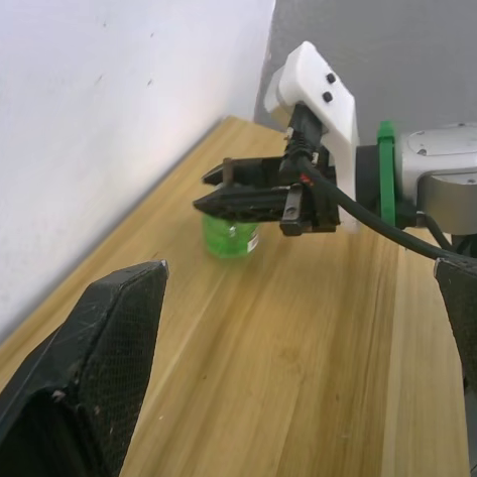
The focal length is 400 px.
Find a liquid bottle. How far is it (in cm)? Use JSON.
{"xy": [230, 237], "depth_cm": 31.3}
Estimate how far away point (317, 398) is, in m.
0.243
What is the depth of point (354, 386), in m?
0.253
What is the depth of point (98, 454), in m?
0.065
